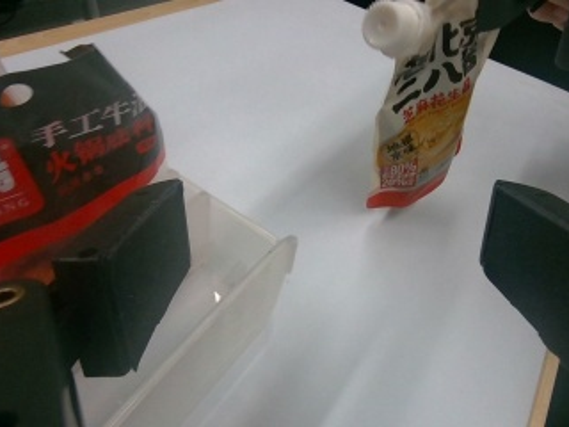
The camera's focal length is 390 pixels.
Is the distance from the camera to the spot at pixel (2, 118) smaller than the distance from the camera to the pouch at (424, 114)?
yes
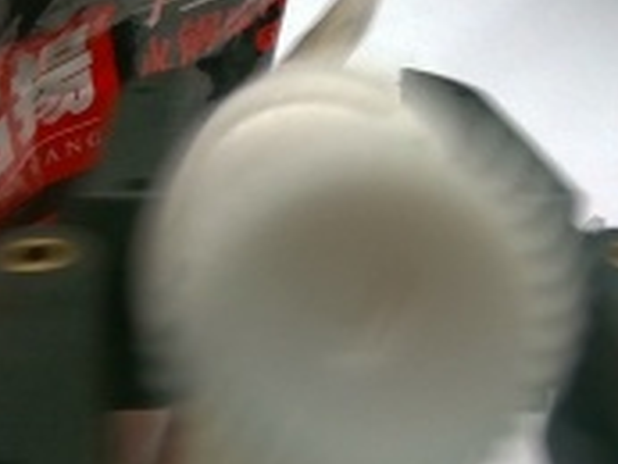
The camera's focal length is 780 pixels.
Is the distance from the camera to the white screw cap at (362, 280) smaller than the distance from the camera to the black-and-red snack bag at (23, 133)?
yes
